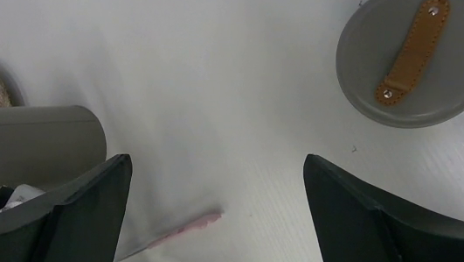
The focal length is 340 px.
Which way is the spot @ (33,143), left or right of the gripper jaws?

left

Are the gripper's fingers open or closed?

They are open.

What is the Euclidean distance from the gripper fingertips to the spot @ (453,80)? Answer in centimetres. A rough figure will do. Just the number.

20

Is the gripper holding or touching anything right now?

No, there is nothing between its fingers.

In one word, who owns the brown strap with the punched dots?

Unknown

How far in front of the end effector tip, along its axis, is the spot @ (33,143)? Answer in centimetres. A rough figure will do. Just the number.

12

